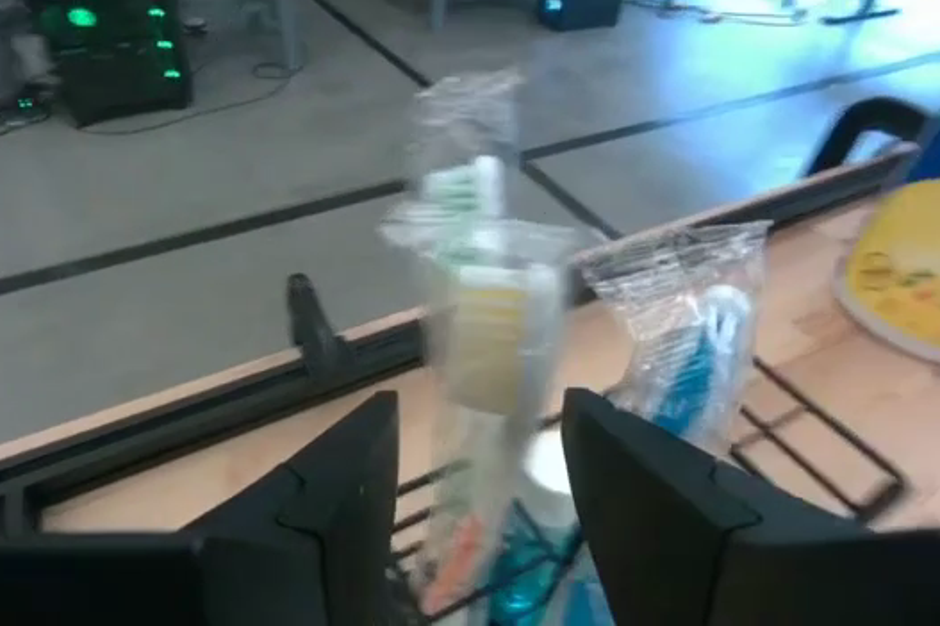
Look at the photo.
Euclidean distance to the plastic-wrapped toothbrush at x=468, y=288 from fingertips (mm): 25
